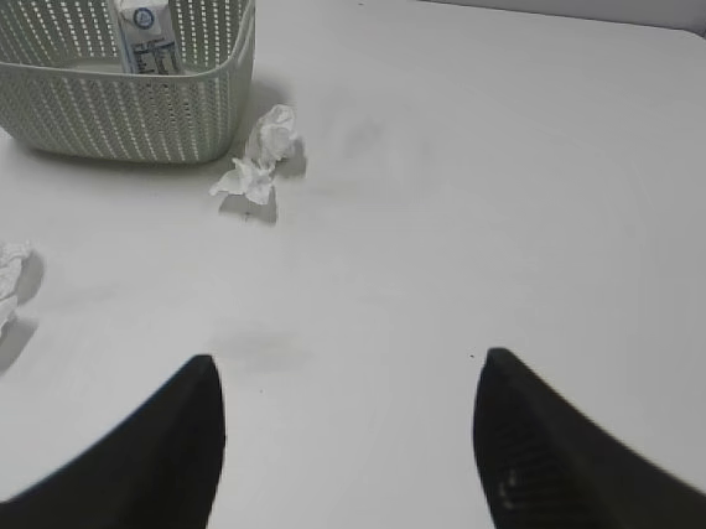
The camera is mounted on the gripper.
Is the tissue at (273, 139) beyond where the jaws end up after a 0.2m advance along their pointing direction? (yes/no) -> yes
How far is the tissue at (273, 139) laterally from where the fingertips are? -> Maybe 0.054m to the left.
